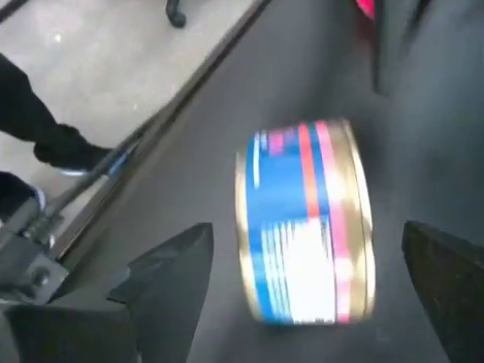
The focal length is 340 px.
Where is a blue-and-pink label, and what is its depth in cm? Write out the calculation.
Pixel: (305, 240)
Edges: (248, 230), (343, 220)
Apparent span = sqrt((343 - 248)^2 + (230 - 220)^2) = 96 px
Physical span ≈ 3.1 cm
Distance = focal length * physical span / apparent span = 340 * 3.1 / 96 = 11.0 cm
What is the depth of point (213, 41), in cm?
127.2
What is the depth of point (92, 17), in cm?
134.7
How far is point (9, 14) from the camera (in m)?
1.365
